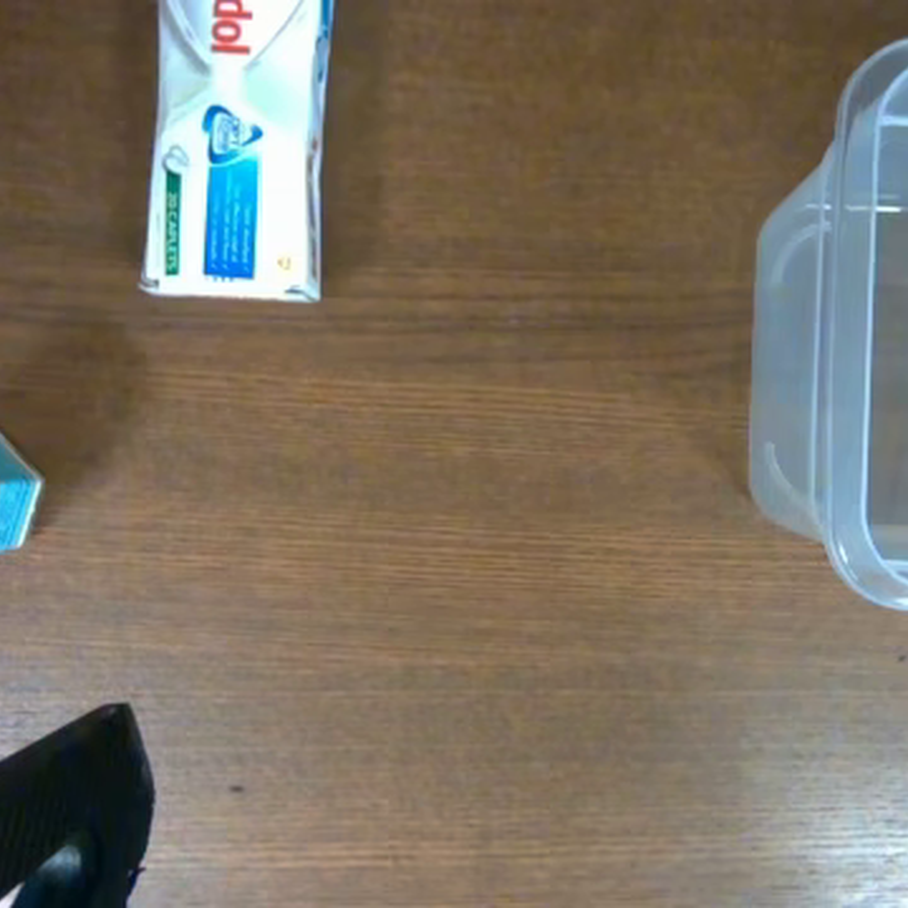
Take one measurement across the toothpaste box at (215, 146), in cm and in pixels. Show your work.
Physical span ≈ 4.6 cm
Endpoints: (158, 144), (319, 151)
Apparent span = sqrt((319 - 158)^2 + (151 - 144)^2) = 161 px
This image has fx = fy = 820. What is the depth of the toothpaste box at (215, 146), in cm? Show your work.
Distance = focal length * physical span / apparent span = 820 * 4.6 / 161 = 23.4 cm
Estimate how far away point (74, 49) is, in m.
0.269
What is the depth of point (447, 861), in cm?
28.0
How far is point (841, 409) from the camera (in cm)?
19.0
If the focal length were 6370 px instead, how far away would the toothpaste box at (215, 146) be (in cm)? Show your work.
Distance = focal length * physical span / apparent span = 6370 * 4.6 / 161 = 182.0 cm
